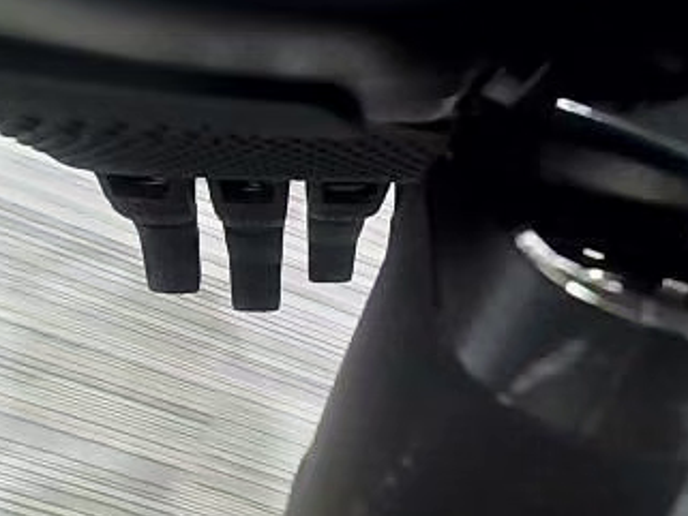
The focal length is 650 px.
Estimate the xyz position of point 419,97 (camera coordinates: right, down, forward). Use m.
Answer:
(0.007, -0.015, 0.063)

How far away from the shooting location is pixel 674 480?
6.0 cm

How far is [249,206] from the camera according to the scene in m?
0.15

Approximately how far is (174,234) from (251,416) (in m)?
0.48

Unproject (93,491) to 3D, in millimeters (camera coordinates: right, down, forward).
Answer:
(-220, 205, 556)

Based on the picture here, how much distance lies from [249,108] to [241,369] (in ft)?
1.88

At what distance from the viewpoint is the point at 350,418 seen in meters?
0.07

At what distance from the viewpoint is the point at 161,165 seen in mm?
82

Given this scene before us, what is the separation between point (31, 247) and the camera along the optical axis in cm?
60.2

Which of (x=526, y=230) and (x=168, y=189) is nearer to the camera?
(x=526, y=230)

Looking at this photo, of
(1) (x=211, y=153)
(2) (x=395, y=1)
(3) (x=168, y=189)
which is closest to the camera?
(2) (x=395, y=1)

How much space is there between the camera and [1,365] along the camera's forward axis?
567 mm

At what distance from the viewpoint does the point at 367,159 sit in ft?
0.25

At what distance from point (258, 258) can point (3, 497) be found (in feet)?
1.58

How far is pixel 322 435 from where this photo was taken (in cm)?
7.8

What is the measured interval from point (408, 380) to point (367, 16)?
34 millimetres

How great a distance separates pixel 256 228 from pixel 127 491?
0.48 meters

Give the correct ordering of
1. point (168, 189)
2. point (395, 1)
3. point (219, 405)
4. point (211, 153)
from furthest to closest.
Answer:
point (219, 405) → point (168, 189) → point (211, 153) → point (395, 1)

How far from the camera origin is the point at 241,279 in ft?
0.66

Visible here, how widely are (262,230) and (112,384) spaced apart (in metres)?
0.47

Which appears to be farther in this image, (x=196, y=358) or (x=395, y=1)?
(x=196, y=358)

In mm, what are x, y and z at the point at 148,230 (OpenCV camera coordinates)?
(-46, -6, 153)

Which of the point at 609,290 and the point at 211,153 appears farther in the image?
the point at 211,153
